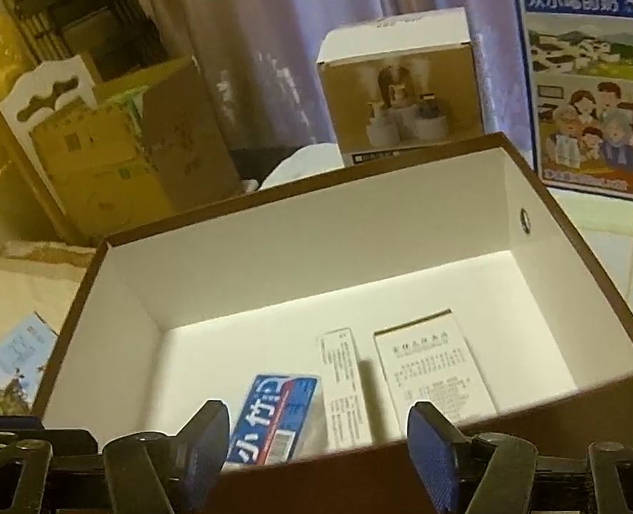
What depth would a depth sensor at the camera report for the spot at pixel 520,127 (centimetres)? Approximately 140.4 centimeters.
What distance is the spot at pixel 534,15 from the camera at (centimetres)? 41.0 centimeters from the camera.
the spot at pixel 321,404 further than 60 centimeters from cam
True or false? False.
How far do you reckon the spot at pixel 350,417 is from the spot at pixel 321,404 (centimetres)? I get 3.8 centimeters.
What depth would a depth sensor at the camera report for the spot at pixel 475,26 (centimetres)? Maybe 126.6 centimeters.
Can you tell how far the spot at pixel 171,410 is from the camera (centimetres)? About 42.0 centimeters from the camera.
